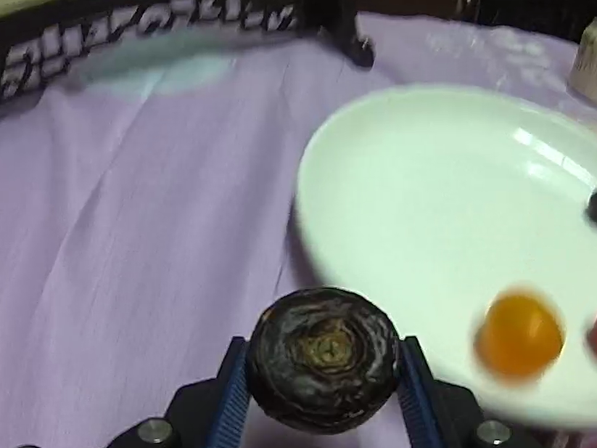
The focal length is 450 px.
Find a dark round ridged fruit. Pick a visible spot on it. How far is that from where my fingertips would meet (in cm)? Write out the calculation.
Where the fingertips would meet: pixel (321, 350), depth ≈ 13.1 cm
Dark round ridged fruit: pixel (323, 351), depth ≈ 10.9 cm
Forward = object depth - fingertip depth = 10.9 - 13.1 = -2.2 cm
Right of the fingertips ≈ 0.1 cm
Down from the fingertips ≈ -0.6 cm
Distance = √(forward² + right² + down²) = √((-2.2)² + 0.1² + (-0.6)²) = 2.3 cm
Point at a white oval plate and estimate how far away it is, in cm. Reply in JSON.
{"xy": [440, 197], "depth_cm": 26.7}
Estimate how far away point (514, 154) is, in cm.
30.3
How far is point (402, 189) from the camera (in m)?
0.267
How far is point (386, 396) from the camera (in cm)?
10.6
